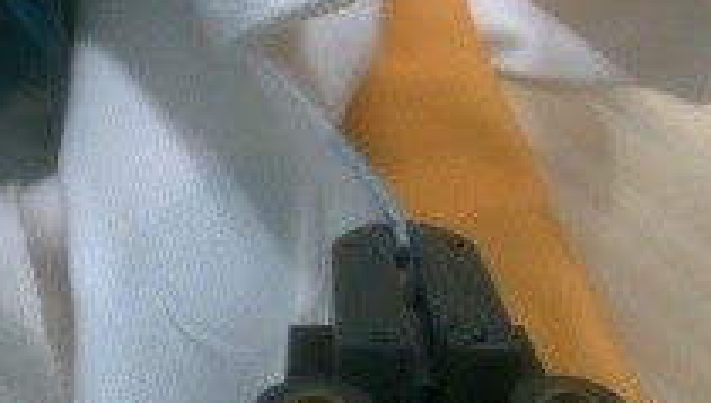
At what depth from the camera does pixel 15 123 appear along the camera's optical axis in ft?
0.551

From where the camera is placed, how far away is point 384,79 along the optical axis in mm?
154

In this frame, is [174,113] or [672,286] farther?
[672,286]

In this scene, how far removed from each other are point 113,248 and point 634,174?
0.115m

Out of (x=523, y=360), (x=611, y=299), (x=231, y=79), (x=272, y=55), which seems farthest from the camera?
(x=611, y=299)

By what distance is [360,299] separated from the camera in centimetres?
8.3

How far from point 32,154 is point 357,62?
0.080 meters

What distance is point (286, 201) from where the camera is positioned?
12.4cm

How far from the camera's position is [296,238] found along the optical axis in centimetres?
12.2

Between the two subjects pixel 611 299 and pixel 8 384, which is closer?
pixel 8 384

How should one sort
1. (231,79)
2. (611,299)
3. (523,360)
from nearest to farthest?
(523,360) → (231,79) → (611,299)

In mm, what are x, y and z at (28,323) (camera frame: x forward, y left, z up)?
(128, 58, -22)

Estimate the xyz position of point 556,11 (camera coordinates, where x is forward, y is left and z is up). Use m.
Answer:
(0.156, -0.041, 0.039)

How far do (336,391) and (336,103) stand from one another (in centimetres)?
7.3

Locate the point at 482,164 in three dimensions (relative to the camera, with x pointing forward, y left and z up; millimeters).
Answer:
(139, -23, 7)

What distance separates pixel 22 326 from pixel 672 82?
0.137 meters

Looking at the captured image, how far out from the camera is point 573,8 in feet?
0.494

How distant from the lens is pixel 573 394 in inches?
2.72

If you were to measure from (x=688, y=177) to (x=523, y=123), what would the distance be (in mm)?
39

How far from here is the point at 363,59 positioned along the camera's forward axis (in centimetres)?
14.5

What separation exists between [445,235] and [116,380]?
0.179 ft

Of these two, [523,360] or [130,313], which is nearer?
[523,360]

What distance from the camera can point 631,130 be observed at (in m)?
0.175
